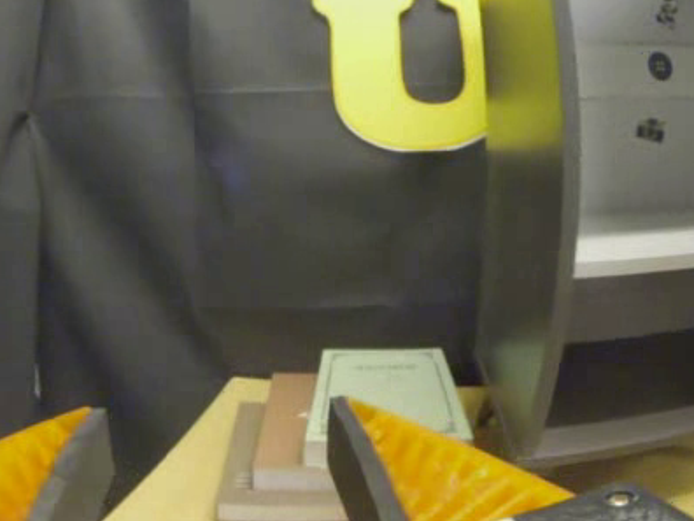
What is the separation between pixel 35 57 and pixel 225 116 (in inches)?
15.32

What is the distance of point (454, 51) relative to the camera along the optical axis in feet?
2.869

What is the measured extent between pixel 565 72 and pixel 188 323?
2.741ft

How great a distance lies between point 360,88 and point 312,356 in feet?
1.801

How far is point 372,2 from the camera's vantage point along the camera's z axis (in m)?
0.859

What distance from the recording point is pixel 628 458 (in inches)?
26.51

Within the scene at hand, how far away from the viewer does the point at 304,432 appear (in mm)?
681

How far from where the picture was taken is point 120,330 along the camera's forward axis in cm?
100.8

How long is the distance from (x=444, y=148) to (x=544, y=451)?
0.572m

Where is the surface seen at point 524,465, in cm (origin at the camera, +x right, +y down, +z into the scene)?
(18.6, 24.0, 51.4)

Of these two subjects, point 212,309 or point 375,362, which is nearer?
point 375,362

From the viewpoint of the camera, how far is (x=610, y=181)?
73.9cm

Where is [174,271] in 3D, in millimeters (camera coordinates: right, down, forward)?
(-312, 28, 994)

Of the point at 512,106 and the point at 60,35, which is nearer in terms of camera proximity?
the point at 512,106

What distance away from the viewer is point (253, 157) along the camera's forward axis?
3.027 feet

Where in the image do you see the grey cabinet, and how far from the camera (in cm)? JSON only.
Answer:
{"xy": [512, 107], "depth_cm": 58.6}

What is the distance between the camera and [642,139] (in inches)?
28.32

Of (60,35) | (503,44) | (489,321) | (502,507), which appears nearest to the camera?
(502,507)
